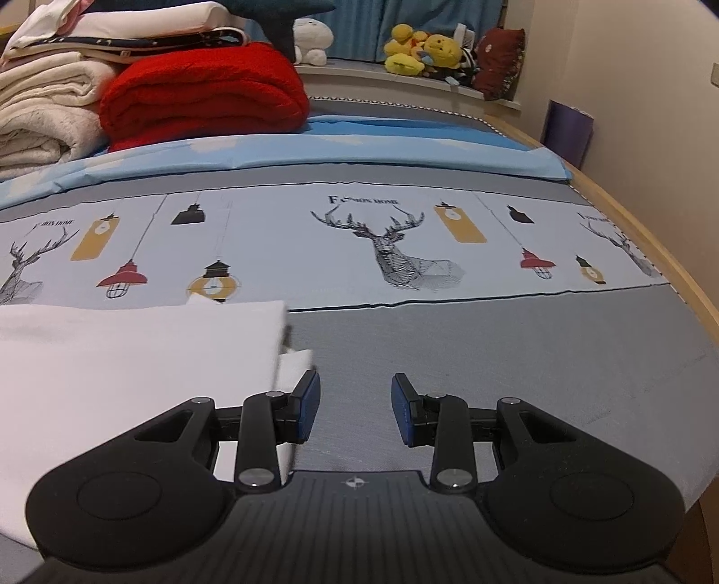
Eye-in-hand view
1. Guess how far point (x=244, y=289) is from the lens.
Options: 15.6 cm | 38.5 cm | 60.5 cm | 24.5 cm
38.5 cm
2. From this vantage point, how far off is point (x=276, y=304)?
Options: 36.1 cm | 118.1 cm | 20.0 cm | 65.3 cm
36.1 cm
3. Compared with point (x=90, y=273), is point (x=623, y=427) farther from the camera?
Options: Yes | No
No
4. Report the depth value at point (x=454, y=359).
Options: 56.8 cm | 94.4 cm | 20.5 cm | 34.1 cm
34.1 cm
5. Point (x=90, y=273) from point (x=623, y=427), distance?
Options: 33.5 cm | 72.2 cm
72.2 cm
